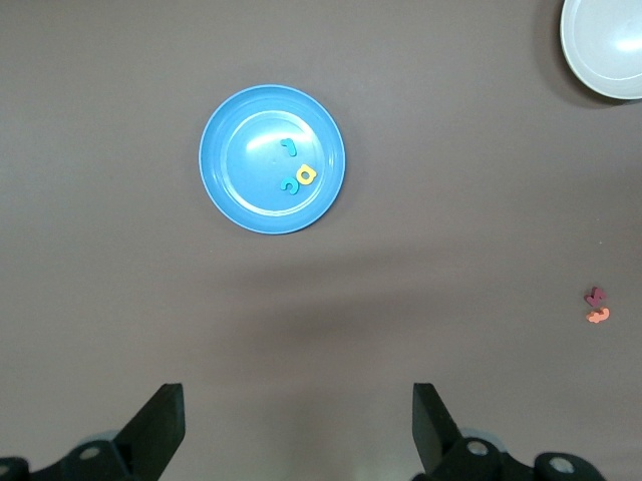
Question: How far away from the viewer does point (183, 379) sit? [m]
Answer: It's 0.611 metres away.

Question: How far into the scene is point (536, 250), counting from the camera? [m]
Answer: Its depth is about 0.566 metres.

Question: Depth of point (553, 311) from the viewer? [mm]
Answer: It's roughly 583 millimetres from the lens.

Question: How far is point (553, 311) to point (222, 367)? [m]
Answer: Close to 0.514 metres.

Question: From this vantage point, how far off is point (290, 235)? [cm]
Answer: Depth: 56.6 centimetres.

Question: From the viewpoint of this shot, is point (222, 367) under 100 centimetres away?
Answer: Yes.

